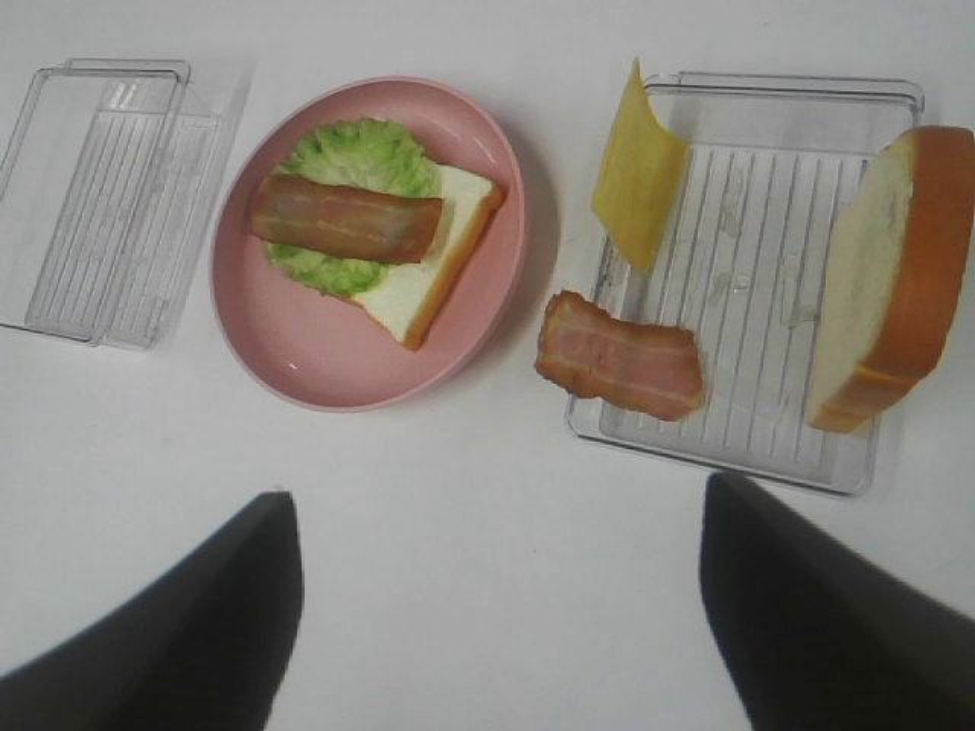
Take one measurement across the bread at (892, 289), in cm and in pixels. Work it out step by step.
True span ≈ 11.0 cm
Edge pixels: (874, 415), (916, 129)
Apparent span = √((916 − 874)² + (415 − 129)²) = 289 px
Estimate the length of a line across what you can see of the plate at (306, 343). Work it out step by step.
True span ≈ 20.1 cm
Edge pixels: (368, 79), (368, 407)
Apparent span = 407 − 79 = 328 px
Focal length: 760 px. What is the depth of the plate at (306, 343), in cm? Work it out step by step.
Distance from the camera = focal length × true span ÷ apparent span = 760 × 20.1 ÷ 328 = 46.6 cm
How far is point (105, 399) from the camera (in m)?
0.513
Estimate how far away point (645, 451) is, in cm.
39.4
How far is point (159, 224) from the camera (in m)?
0.532
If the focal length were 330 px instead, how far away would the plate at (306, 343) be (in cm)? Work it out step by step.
Distance from the camera = focal length × true span ÷ apparent span = 330 × 20.1 ÷ 328 = 20.2 cm
